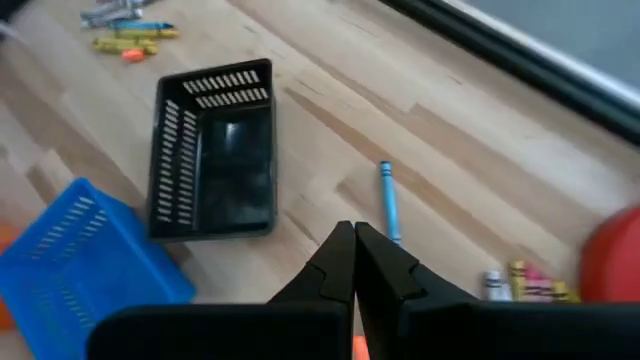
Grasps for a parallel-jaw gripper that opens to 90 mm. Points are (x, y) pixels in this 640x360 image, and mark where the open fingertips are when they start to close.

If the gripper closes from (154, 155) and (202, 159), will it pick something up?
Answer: Yes

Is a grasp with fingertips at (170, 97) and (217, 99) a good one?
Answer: No

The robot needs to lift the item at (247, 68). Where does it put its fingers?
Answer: [[257, 153], [308, 135]]

